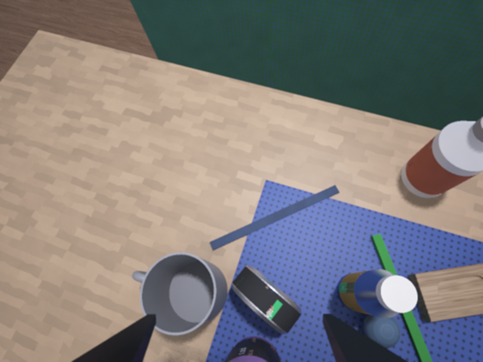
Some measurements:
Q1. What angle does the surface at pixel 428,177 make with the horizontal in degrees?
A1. 90

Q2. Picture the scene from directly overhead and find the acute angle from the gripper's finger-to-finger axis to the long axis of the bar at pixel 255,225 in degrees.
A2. 24

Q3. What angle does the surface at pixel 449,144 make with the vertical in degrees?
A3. 33

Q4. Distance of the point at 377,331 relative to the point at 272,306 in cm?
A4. 13.1

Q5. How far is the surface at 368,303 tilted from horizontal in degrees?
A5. 70

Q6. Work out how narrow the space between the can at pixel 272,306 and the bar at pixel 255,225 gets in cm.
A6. 5.1

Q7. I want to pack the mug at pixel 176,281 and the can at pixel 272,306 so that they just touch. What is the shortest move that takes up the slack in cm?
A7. 1.1

